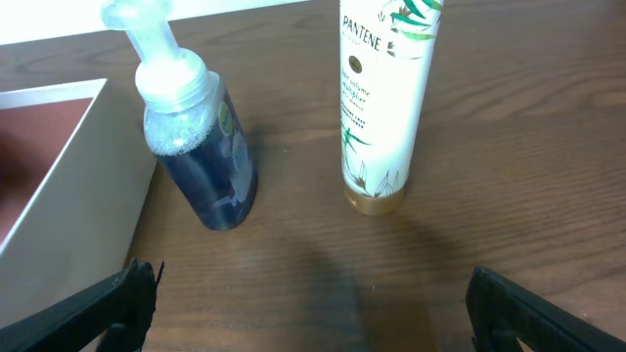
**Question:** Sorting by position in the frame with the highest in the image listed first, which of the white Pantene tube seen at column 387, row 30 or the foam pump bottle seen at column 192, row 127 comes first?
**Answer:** the white Pantene tube

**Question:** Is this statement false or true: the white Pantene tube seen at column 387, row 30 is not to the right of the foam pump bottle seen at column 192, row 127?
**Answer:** false

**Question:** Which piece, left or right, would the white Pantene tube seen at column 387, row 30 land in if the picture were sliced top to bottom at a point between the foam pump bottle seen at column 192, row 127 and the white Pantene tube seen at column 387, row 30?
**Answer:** right

